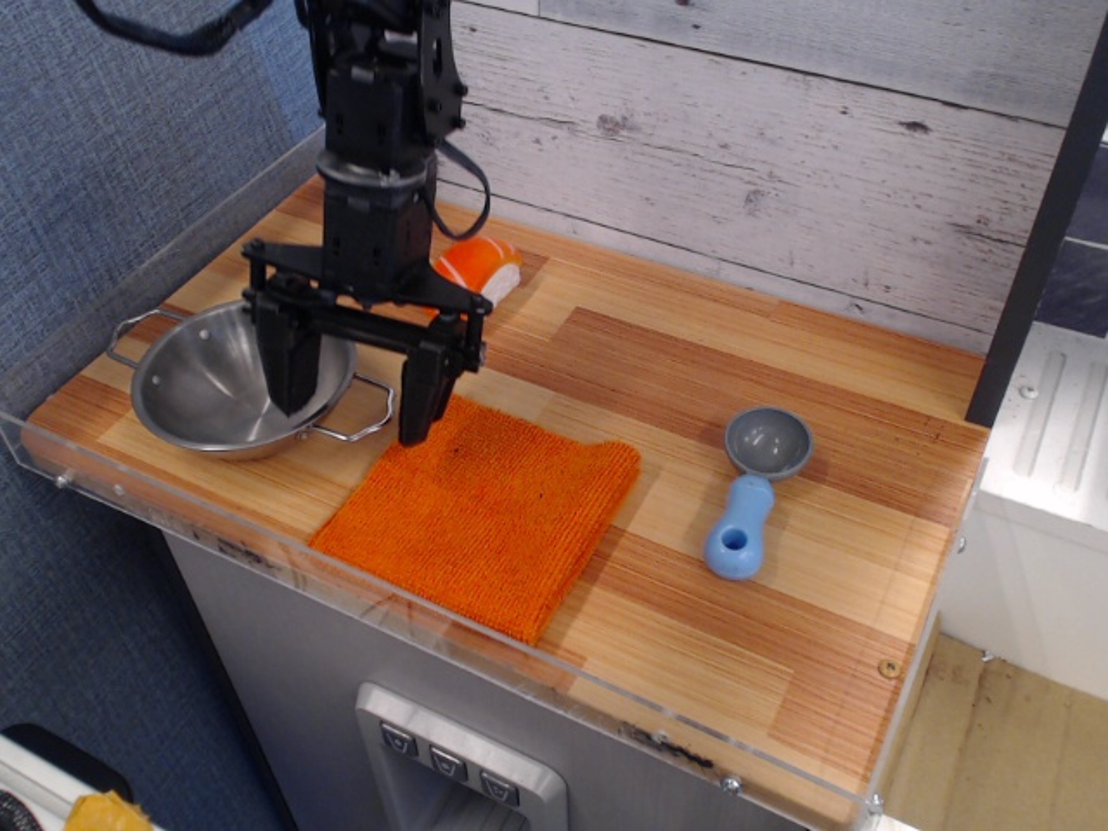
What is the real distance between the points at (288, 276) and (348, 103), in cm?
8.4
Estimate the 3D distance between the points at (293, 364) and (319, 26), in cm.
13.4
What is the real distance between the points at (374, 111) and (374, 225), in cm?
4.2
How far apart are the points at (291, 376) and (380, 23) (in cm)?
15.2
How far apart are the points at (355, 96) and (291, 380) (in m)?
0.123
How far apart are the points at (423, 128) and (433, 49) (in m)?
0.028
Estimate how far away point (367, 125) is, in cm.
36.7
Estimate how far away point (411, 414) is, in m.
0.418
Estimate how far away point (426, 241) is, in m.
0.427
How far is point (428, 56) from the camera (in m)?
0.352
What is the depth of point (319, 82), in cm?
37.1
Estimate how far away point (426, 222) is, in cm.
42.1
